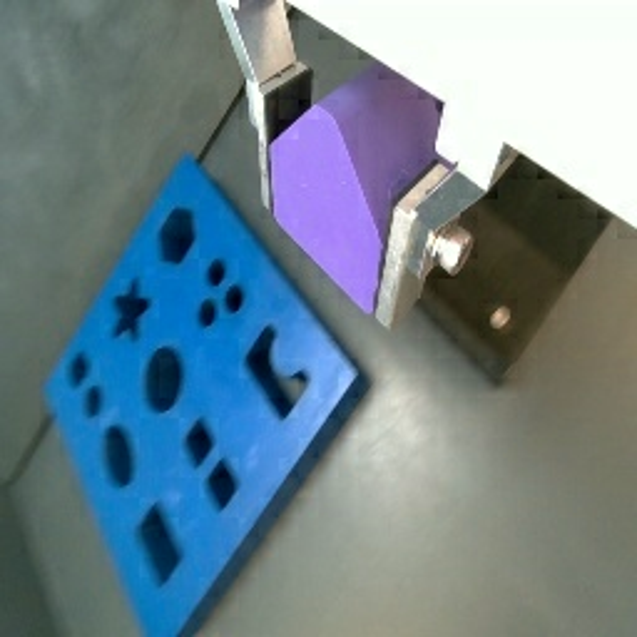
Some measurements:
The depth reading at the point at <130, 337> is 35.3 centimetres.
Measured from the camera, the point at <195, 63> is 38.6 centimetres away.
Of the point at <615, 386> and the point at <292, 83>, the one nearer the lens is the point at <292, 83>.
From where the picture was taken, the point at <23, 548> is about 41.8 centimetres away.
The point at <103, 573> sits 38.6 centimetres from the camera.
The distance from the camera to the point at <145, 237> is 36.4 centimetres.
